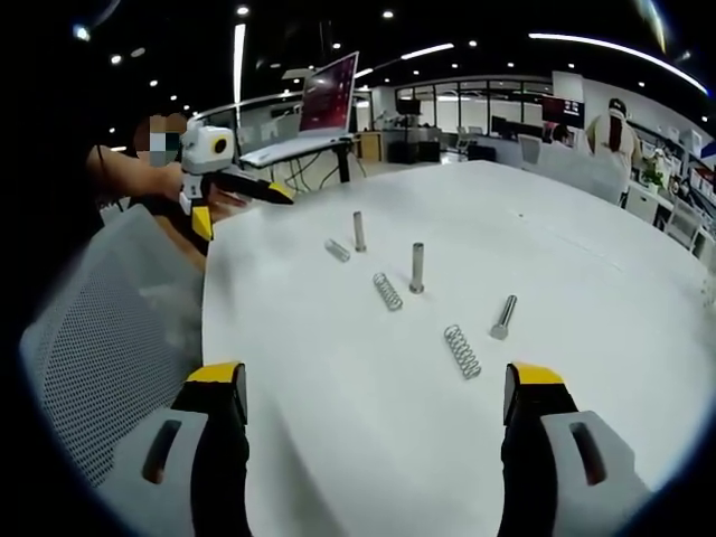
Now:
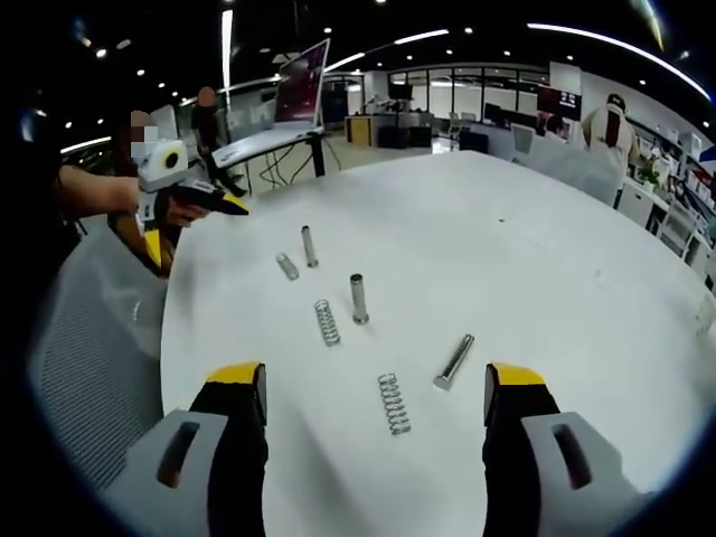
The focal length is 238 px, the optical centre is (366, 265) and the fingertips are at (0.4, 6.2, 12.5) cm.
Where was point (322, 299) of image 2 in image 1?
[379, 272]
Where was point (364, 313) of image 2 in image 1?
[419, 284]
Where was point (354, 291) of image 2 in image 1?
[414, 258]
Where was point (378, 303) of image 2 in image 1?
[430, 277]
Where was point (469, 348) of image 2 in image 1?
[514, 305]
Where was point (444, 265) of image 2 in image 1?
[479, 249]
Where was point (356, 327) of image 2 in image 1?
[413, 295]
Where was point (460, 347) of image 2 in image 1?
[507, 304]
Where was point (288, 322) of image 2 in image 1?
[346, 295]
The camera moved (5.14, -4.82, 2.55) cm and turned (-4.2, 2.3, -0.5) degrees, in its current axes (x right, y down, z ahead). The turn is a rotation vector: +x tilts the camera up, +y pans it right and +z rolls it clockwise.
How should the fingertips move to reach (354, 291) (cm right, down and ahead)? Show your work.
Match in image 1: (414, 258)
Lens distortion: small
Without the rotation = (414, 258) rotated by (4.2, -2.3, 0.5) degrees = (404, 241)
Shift in x = 404 - 354 = 50 px
Pixels from centre = 404 - 366 = 38 px
Depth = (focal length * move right - pixels from centre * move ahead) / shift = (238 * 5.14 - 38 * 2.55) / 50 = (1223.32 - 96.9) / 50 = 1126.42 / 50 = 22.5 cm
Right of the camera = (x - centre x) * depth / focal length = (354 - 366) * 22.5 / 238 = -1.1 cm
Down from the camera = (y - centre y) * depth / focal length = (291 - 265) * 22.5 / 238 = 2.5 cm
From the fingertips = (right, down, depth) - fingertips = (-1.1, 2.5, 22.5) - (0.4, 6.2, 12.5) = (-1.5, -3.7, 10.0) cm
Is that point where the fingertips would close? no
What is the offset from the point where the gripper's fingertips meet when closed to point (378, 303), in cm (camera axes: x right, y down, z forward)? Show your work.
Match in image 1: (430, 277)
Lens distortion: small
Without the rotation = (430, 277) rotated by (4.2, -2.3, 0.5) degrees = (420, 260)
Shift in y = 260 - 303 = -43 px
Pixels from centre = 260 - 265 = -5 px
Depth = (focal length * move down - pixels from centre * move ahead) / shift = (238 * (-4.82) - (-5) * 2.55) / (-43) = (-1147.16 - (-12.75)) / (-43) = -1134.41 / (-43) = 26.4 cm
Right of the camera = (x - centre x) * depth / focal length = (378 - 366) * 26.4 / 238 = 1.3 cm
Down from the camera = (y - centre y) * depth / focal length = (303 - 265) * 26.4 / 238 = 4.2 cm
From the fingertips = (right, down, depth) - fingertips = (1.3, 4.2, 26.4) - (0.4, 6.2, 12.5) = (0.9, -2.0, 13.9) cm
Is that point where the fingertips would close? no
